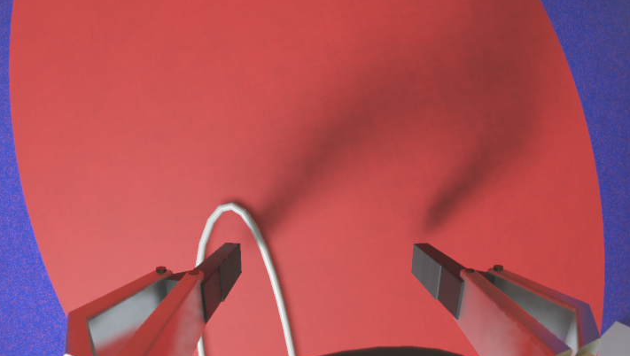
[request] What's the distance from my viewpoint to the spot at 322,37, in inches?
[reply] About 7.5 in
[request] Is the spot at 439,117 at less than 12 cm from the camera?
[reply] Nope
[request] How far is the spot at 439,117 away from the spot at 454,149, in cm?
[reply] About 2.5 cm
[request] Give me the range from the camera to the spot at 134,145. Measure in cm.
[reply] About 18.6 cm
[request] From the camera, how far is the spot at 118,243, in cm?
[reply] About 18.7 cm
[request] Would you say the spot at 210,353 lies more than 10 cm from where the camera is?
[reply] Yep
